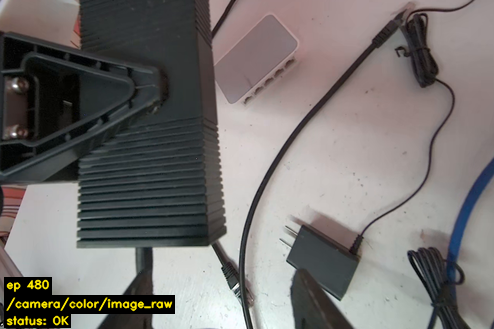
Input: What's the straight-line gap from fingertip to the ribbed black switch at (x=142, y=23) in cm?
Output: 11.1
